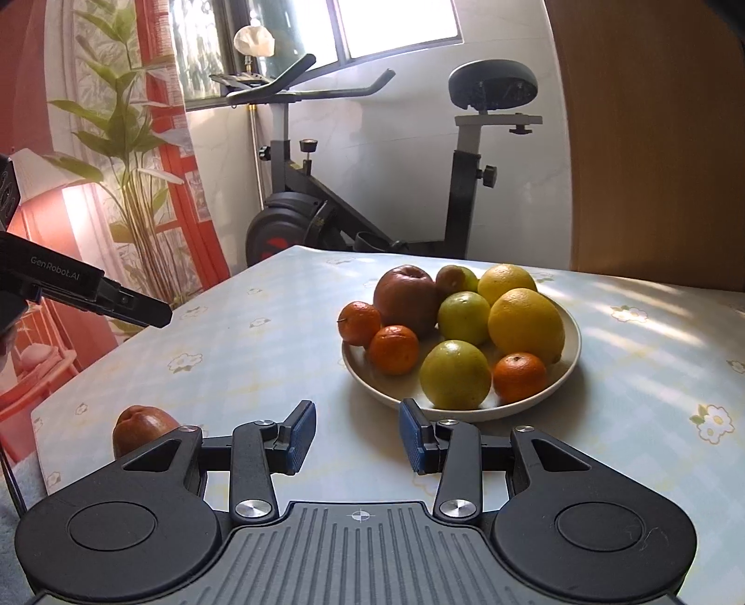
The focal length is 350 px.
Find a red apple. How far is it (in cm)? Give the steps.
Location: (405, 298)
Endpoints: (374, 288), (438, 307)
Apparent size = sqrt((438 - 374)**2 + (307 - 288)**2) = 67 px
Real size ~ 5.7 cm
Depth = focal length * real size / apparent size = 350 * 5.7 / 67 = 29.8 cm
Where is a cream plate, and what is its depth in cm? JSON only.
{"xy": [569, 345], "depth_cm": 23.2}
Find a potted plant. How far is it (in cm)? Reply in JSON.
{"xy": [130, 154], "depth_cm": 62.8}
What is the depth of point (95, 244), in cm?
61.0
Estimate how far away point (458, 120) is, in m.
0.663
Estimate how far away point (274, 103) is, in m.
0.875
